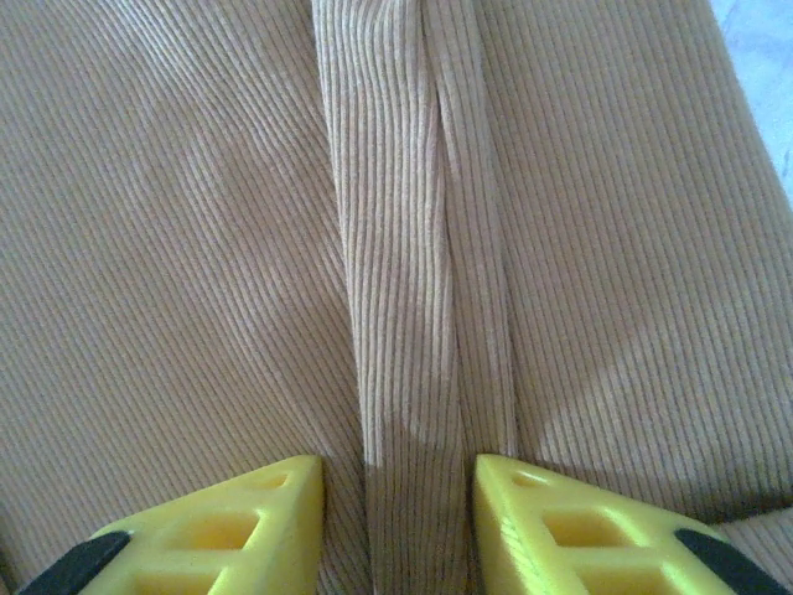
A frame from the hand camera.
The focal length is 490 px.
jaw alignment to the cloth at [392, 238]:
Left by 0.00 m, up by 0.04 m.
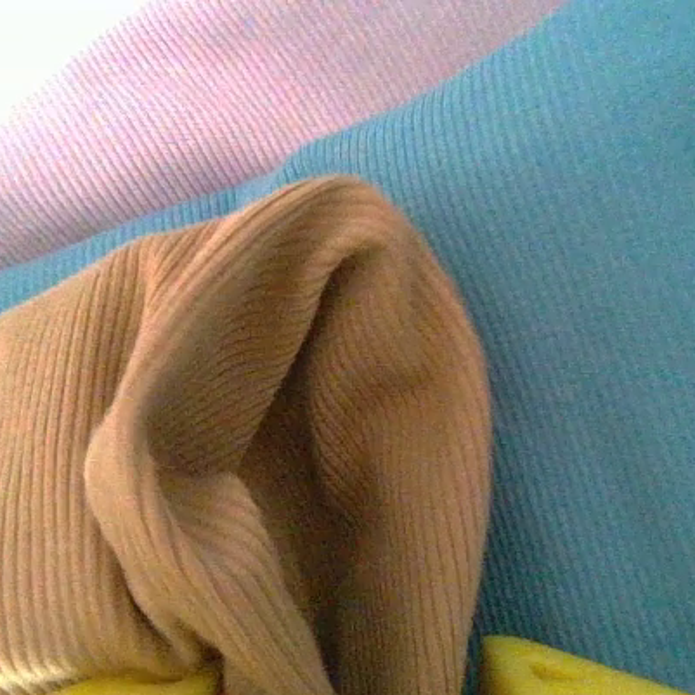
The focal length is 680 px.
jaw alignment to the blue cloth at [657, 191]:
Right by 0.04 m, up by 0.06 m.
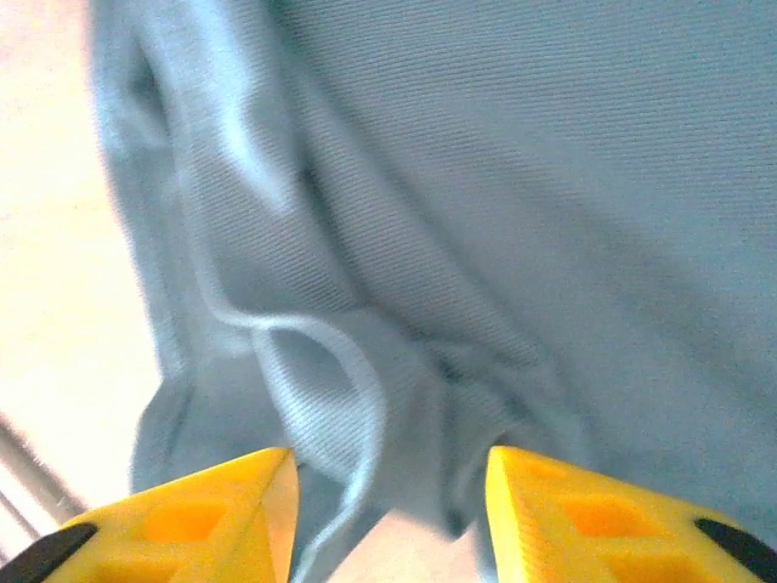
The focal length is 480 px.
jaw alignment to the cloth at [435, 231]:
Right by 0.02 m, up by 0.02 m.
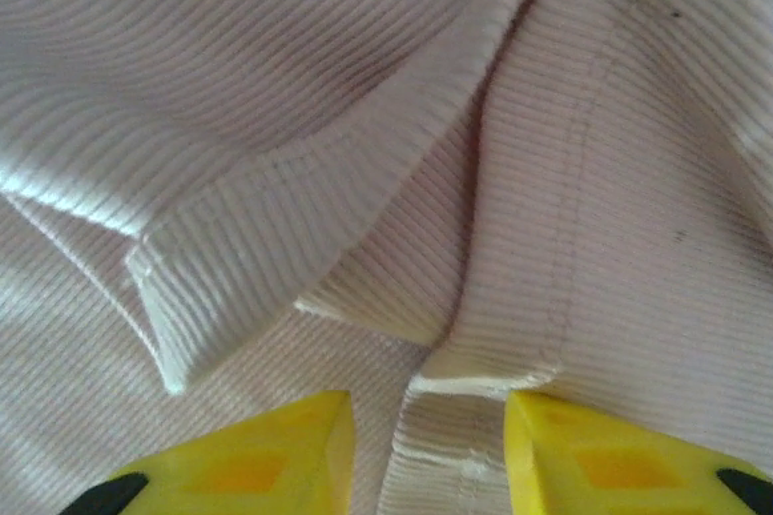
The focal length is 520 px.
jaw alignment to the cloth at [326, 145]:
Left by 0.02 m, up by 0.05 m.
